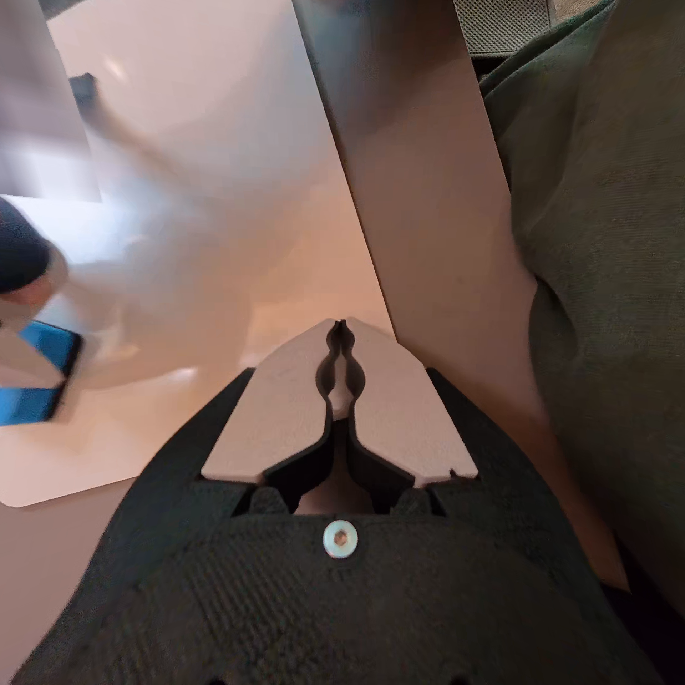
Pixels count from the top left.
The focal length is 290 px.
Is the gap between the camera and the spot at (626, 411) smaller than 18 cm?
Yep

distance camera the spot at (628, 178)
About 10.1 cm.

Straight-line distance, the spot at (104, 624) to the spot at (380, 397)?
~6.7 cm

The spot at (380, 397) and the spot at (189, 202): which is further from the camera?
Looks like the spot at (189, 202).

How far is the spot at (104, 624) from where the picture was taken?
Roughly 4.1 cm.

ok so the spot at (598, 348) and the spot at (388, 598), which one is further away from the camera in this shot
The spot at (598, 348) sits farther back.

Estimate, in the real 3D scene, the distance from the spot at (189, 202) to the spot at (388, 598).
Looks like 20.0 cm.

